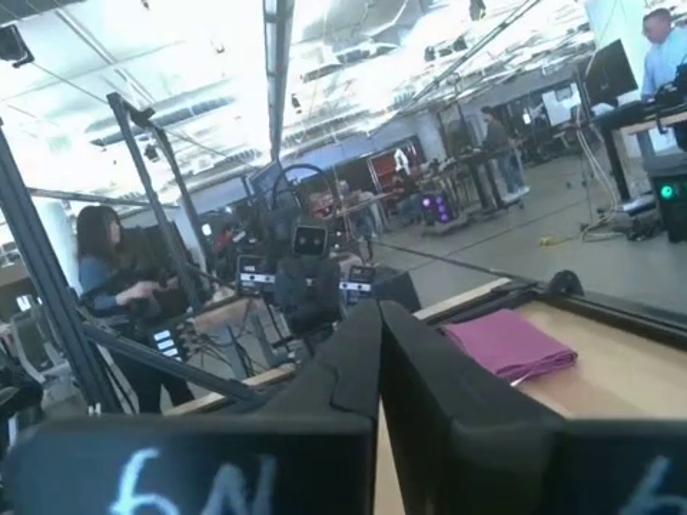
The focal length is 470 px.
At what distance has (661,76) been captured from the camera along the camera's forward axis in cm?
362.3

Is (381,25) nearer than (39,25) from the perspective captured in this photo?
No

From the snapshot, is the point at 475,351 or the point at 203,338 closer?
the point at 475,351

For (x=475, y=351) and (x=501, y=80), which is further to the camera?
(x=501, y=80)

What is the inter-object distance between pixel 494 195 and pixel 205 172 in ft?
9.844

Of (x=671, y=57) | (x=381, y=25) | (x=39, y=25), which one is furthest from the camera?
(x=381, y=25)

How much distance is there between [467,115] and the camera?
4.881 metres

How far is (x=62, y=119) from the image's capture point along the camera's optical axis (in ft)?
12.944

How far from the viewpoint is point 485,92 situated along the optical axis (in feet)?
15.929

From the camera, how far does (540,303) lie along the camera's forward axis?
30.49 inches

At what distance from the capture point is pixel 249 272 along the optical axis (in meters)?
0.636

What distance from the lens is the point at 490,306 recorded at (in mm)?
803

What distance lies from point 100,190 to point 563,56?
4689mm

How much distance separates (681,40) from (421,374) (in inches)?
178.84

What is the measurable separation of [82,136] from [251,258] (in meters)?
4.205

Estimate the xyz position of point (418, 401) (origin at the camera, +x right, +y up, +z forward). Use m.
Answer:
(0.012, -0.023, 0.073)

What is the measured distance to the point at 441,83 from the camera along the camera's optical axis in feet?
15.876

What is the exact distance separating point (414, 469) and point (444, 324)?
0.754 meters

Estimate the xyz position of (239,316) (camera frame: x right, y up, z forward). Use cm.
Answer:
(-47.1, -26.9, 209.4)

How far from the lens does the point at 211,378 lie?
75.0cm

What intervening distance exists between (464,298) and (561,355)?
1.176 ft

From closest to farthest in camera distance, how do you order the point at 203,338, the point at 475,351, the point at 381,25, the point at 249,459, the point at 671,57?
1. the point at 249,459
2. the point at 475,351
3. the point at 203,338
4. the point at 671,57
5. the point at 381,25

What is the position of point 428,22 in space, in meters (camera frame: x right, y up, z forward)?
(0.868, 2.404, 4.721)
